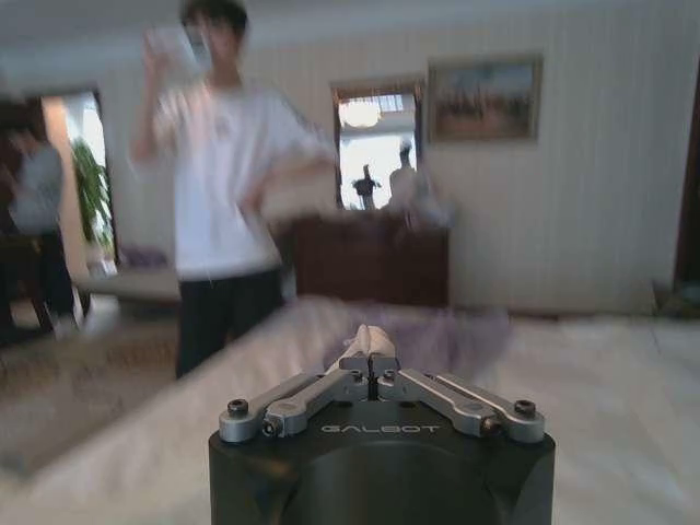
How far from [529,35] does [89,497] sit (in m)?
3.511

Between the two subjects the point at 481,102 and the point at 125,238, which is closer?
the point at 481,102

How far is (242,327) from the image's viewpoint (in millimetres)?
1480

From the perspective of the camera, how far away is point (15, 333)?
3152 mm

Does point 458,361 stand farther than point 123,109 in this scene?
No

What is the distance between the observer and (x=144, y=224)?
4150 millimetres

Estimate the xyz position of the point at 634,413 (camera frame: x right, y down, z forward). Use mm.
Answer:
(605, 310, 884)

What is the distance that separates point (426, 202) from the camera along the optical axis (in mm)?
2961

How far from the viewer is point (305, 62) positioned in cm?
346.6

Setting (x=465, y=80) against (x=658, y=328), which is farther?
(x=465, y=80)

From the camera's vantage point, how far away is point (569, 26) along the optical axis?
2.928 metres

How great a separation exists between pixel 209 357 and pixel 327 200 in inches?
92.39

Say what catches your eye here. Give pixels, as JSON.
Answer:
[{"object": "clothes", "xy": [374, 335]}]

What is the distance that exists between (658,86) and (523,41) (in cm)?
94.4

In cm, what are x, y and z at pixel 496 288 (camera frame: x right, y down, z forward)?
(119.4, 17.9, 338.1)

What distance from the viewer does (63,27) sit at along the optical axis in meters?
3.569

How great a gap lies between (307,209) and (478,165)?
1.368 m

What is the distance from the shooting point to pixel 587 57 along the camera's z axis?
2.929m
